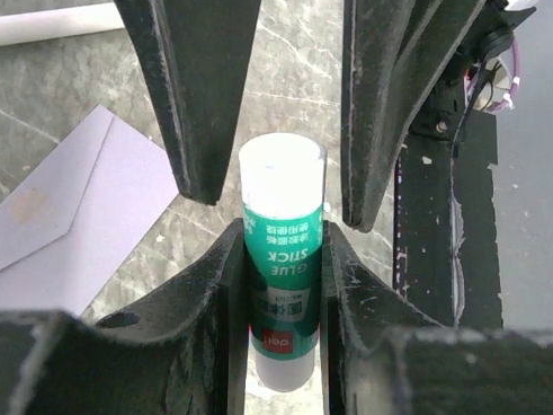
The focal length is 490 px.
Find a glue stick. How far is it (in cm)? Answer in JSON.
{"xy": [282, 158], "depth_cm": 10.7}
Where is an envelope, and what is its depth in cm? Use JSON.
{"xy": [43, 253], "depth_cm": 40.0}
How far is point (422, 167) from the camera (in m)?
0.532
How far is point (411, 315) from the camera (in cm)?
7.8
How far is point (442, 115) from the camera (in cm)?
54.7
